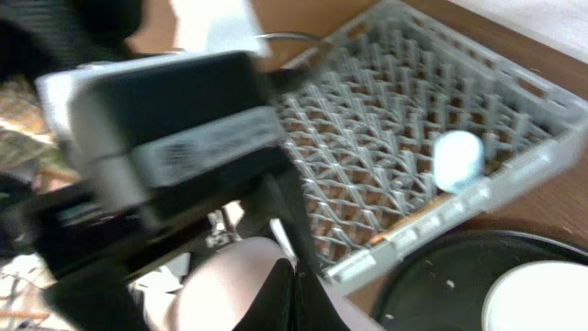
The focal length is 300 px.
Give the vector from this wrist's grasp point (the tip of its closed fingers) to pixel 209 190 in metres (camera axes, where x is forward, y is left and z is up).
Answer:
(0.020, 0.032, 0.025)

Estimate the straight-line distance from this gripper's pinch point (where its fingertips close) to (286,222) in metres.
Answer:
0.042

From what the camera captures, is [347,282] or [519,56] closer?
[347,282]

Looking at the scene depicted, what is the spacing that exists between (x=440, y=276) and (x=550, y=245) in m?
0.150

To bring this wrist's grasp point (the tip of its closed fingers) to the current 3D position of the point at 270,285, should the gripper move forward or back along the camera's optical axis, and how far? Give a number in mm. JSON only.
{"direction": "back", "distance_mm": 21}

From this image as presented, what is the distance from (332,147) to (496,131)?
11.81 inches

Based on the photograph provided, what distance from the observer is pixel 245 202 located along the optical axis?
15.8cm

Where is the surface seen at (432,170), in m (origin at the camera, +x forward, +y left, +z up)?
(0.527, -0.250, -0.010)

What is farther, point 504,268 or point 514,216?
point 514,216

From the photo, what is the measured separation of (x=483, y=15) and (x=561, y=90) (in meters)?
0.344

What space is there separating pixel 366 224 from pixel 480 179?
0.197m

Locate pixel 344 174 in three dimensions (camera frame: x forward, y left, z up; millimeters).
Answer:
(598, -108, -19)

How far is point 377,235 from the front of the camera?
1.671 feet

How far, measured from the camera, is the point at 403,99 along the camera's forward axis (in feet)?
2.036

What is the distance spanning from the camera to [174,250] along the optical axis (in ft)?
0.482

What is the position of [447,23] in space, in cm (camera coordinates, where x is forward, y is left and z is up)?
(70.2, -37.2, 33.6)

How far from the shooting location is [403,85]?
2.077ft

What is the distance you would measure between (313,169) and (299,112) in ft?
0.541

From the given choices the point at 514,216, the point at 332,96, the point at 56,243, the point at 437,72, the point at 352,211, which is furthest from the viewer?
the point at 332,96

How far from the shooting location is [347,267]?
0.431m

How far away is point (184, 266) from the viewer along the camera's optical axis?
435mm

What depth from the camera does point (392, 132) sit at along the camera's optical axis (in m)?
0.596

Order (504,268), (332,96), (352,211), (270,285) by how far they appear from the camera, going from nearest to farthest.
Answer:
(270,285) → (504,268) → (352,211) → (332,96)

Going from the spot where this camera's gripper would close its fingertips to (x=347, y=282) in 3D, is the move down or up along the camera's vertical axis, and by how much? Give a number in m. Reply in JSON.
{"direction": "down", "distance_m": 0.144}

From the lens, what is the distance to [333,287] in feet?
1.467

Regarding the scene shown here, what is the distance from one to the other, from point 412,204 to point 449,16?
506 millimetres

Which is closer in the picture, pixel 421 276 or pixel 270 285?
pixel 270 285
